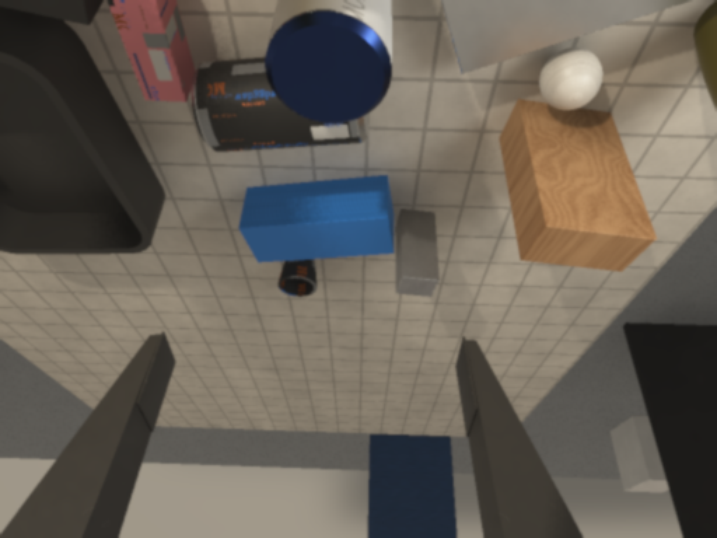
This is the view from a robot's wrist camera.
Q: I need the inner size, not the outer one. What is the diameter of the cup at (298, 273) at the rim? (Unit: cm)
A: 3.9 cm
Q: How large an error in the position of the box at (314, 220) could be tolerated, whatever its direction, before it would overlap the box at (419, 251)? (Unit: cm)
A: 0.6 cm
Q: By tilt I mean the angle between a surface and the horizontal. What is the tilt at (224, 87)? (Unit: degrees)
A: 61°
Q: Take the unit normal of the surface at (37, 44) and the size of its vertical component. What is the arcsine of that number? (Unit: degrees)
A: 0°
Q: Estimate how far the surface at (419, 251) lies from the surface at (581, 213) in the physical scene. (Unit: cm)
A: 18.0 cm
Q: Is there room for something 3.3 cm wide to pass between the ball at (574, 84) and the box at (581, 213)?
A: no
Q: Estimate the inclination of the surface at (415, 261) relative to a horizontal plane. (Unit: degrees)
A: 90°
